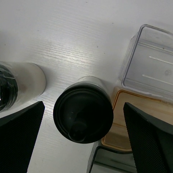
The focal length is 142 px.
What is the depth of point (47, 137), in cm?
26.5
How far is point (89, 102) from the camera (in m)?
0.133
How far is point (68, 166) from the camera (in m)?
0.270
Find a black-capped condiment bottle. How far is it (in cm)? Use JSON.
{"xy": [82, 114], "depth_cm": 12.6}
